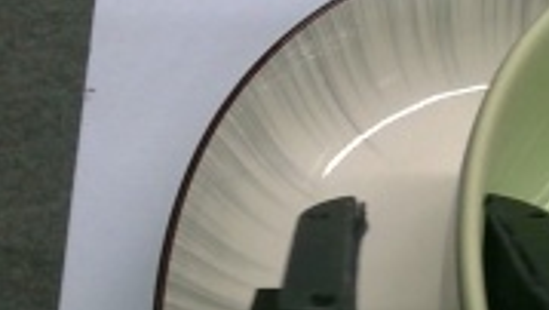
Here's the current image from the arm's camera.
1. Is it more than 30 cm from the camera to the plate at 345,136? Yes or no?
No
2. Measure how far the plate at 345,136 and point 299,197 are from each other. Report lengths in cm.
1.9 cm
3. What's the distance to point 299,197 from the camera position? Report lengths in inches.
5.7 in
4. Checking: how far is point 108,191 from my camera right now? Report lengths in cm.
15.8 cm
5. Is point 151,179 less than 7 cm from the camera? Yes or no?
No
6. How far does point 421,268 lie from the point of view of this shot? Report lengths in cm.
14.5 cm
